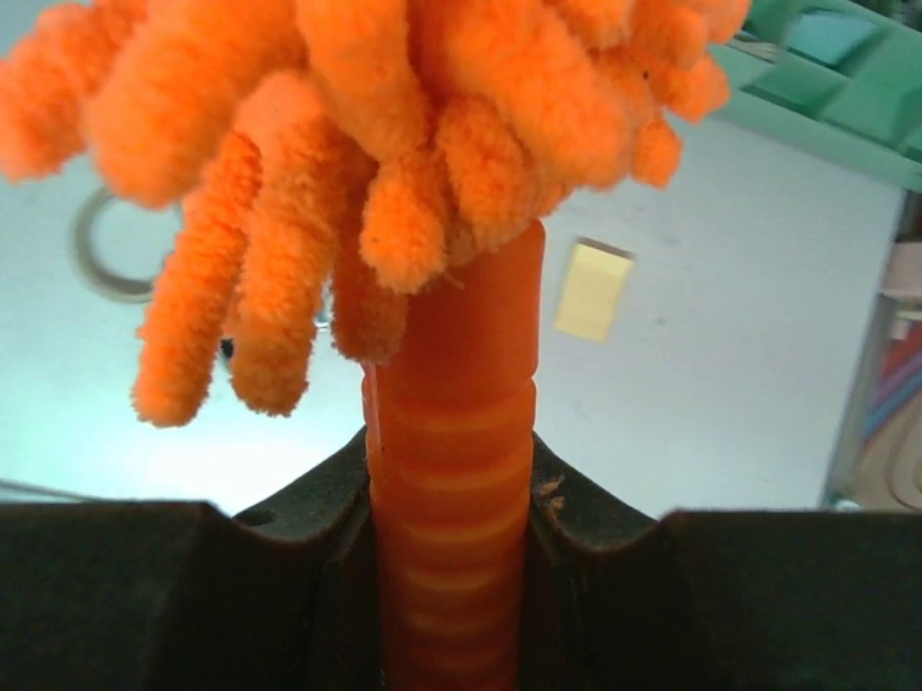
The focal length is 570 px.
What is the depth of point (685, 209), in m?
0.50
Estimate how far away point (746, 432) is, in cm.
52.9
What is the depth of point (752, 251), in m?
0.52
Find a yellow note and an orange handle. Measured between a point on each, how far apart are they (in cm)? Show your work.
Yellow note: at (600, 267), depth ≈ 49.0 cm
Orange handle: at (450, 406), depth ≈ 7.6 cm
Offset in the image plane ≈ 14.6 cm
Depth offset = 49.0 - 7.6 = 41.4 cm
Distance = sqrt(offset in the image plane^2 + depth offset^2) = sqrt(14.6^2 + 41.4^2) = 43.9 cm
